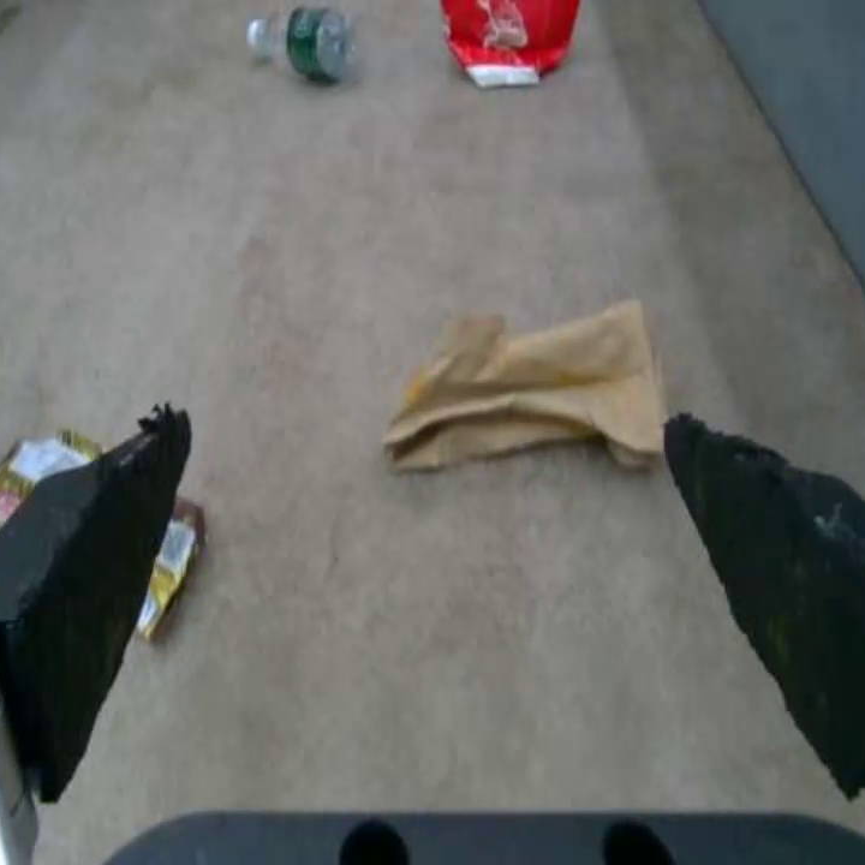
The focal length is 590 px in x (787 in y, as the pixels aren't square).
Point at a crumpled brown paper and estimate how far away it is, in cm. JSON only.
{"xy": [530, 385], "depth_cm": 38.1}
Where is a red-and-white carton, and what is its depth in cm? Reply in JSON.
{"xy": [506, 36], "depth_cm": 66.7}
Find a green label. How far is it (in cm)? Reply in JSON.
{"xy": [309, 36], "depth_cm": 69.4}
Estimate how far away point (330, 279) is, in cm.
53.0
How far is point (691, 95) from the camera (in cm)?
62.1
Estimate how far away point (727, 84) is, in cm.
62.3
